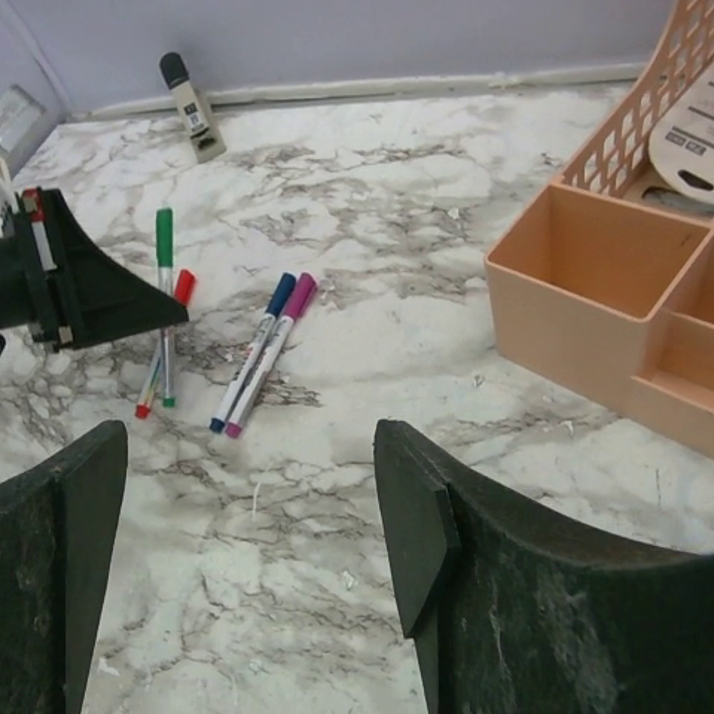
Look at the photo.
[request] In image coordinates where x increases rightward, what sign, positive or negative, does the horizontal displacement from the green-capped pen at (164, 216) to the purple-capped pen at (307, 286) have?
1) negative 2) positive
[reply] 2
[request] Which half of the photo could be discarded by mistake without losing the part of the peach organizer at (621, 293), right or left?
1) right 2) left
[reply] 2
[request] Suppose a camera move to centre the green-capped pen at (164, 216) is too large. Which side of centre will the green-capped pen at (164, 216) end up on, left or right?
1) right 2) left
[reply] 1
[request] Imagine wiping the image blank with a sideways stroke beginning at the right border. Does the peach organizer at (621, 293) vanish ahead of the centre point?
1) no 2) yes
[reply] 2
